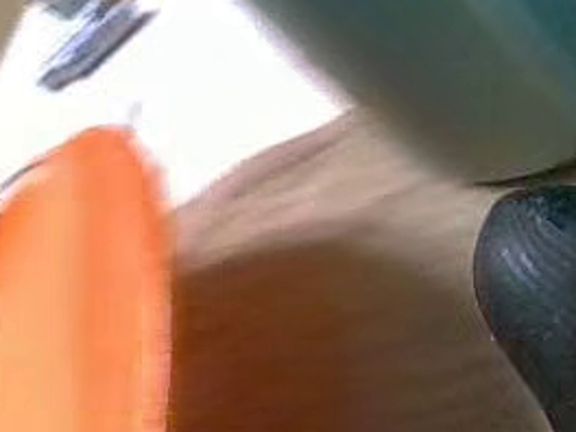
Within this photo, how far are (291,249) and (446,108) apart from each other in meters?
0.062

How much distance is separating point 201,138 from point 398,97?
12.9cm

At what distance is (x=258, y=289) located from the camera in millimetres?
202

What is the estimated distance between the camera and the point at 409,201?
185mm

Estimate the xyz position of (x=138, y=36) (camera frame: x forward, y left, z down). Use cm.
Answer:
(39.0, 6.8, -8.1)

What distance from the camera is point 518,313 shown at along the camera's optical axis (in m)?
0.100

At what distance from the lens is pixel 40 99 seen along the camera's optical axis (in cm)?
44.7

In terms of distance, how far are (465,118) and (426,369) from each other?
0.043 meters

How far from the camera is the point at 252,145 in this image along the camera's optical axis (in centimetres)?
24.6

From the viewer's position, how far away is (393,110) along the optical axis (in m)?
0.159

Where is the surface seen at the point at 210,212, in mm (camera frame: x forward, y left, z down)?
(238, 21, -1)

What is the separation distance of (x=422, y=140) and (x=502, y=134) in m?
0.016

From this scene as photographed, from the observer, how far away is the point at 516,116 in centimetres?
14.9

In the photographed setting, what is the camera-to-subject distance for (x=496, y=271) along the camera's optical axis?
0.338 feet

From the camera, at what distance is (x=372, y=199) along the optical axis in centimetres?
19.4

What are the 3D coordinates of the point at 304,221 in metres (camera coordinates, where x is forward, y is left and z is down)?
(0.206, -0.003, 0.001)
